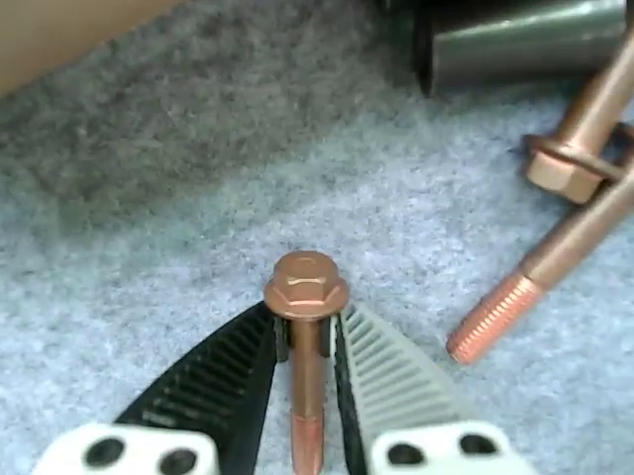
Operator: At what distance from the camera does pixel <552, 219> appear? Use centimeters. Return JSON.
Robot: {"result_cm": 10.2}
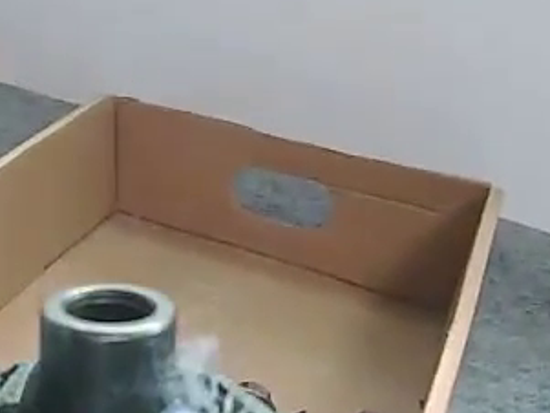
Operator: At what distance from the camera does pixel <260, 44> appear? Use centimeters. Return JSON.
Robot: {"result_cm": 47.6}
